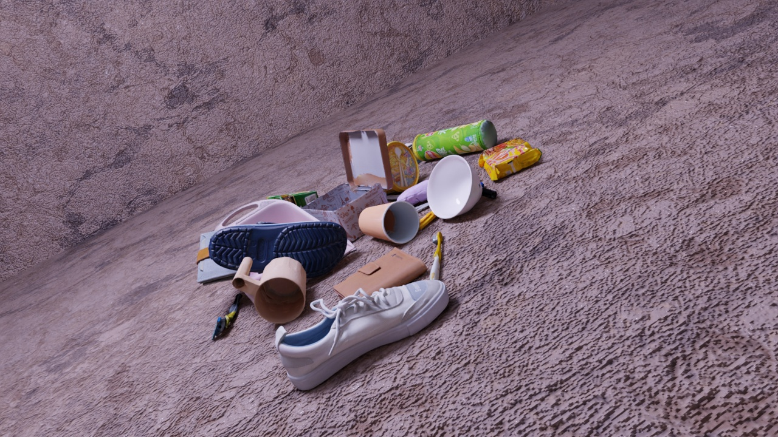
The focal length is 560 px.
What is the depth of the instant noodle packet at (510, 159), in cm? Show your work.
Opposite edges: (485, 171), (538, 148)
Actual span parallel to the image plane ≈ 11.7 cm
Span in pixels = √((538 − 485)² + (171 − 148)²) = 58 px
Depth = focal length × actual span ÷ span in pixels = 560 × 11.7 ÷ 58 = 113.0 cm
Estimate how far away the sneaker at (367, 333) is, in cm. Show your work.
Opposite edges: (283, 367), (442, 282)
Actual span parallel to the image plane ≈ 24.2 cm
Span in pixels = √((442 − 283)² + (367 − 282)²) = 180 px
Depth = focal length × actual span ÷ span in pixels = 560 × 24.2 ÷ 180 = 75.3 cm
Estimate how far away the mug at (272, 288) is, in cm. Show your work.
Opposite edges: (232, 285), (306, 285)
Actual span parallel to the image plane ≈ 12.6 cm
Span in pixels = 306 − 232 = 74 px
Depth = focal length × actual span ÷ span in pixels = 560 × 12.6 ÷ 74 = 95.4 cm
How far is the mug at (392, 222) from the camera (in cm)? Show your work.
Opposite edges: (358, 222), (419, 222)
Actual span parallel to the image plane ≈ 11.7 cm
Span in pixels = 419 − 358 = 61 px
Depth = focal length × actual span ÷ span in pixels = 560 × 11.7 ÷ 61 = 107.4 cm
